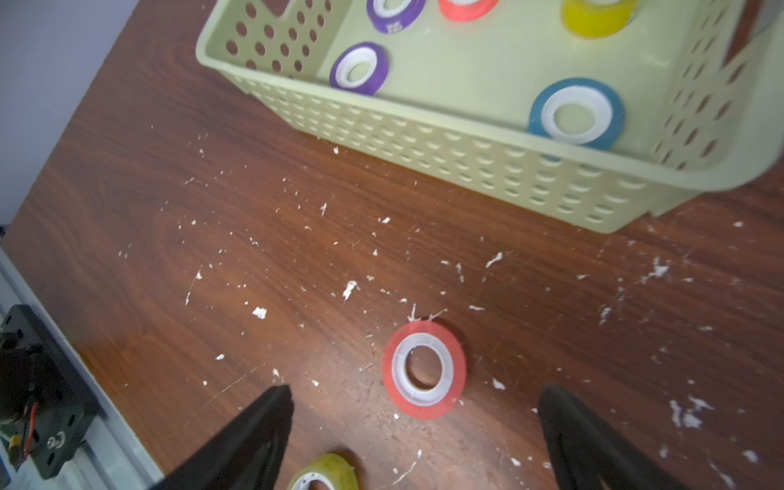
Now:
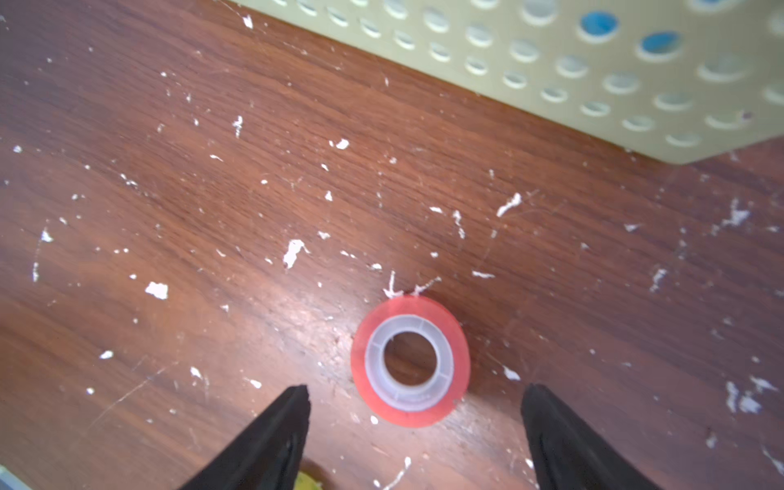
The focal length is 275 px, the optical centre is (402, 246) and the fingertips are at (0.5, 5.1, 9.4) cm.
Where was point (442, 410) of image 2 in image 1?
[445, 407]
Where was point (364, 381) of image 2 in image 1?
[390, 382]
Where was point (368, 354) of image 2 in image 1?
[394, 361]
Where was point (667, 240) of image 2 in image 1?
[608, 286]
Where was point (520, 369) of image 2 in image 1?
[505, 381]
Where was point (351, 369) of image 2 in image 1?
[382, 374]
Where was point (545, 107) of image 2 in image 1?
[509, 199]
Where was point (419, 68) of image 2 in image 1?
[435, 176]
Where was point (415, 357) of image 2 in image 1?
[428, 368]
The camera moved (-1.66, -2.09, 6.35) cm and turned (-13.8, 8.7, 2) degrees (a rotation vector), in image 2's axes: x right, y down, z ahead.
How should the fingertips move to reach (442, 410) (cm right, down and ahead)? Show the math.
In image 1: (445, 407)
Lens distortion: small
Without the rotation = (445, 407) rotated by (13.8, -8.7, -2) degrees = (404, 326)
Shift in y = 326 - 410 = -84 px
Pixels from centre = 326 - 246 = 80 px
Depth = (focal length * move down - pixels from centre * move ahead) / shift = (275 * (-2.09) - 80 * 6.35) / (-84) = (-574.75 - 508) / (-84) = -1082.75 / (-84) = 12.9 cm
Right of the camera ≈ 1.9 cm
Down from the camera ≈ 7.1 cm
From the fingertips = (right, down, depth) - fingertips = (1.9, 7.1, 12.9) - (0.5, 5.1, 9.4) = (1.4, 2.0, 3.5) cm
Between the fingers? no
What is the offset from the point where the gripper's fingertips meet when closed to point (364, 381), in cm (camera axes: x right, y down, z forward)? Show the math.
In image 1: (390, 382)
Lens distortion: small
Without the rotation = (390, 382) rotated by (13.8, -8.7, -2) degrees = (354, 309)
Shift in y = 309 - 381 = -72 px
Pixels from centre = 309 - 246 = 63 px
Depth = (focal length * move down - pixels from centre * move ahead) / shift = (275 * (-2.09) - 63 * 6.35) / (-72) = (-574.75 - 400.05) / (-72) = -974.8 / (-72) = 13.5 cm
Right of the camera ≈ -1.9 cm
Down from the camera ≈ 6.2 cm
From the fingertips = (right, down, depth) - fingertips = (-1.9, 6.2, 13.5) - (0.5, 5.1, 9.4) = (-2.4, 1.1, 4.1) cm
Between the fingers? no
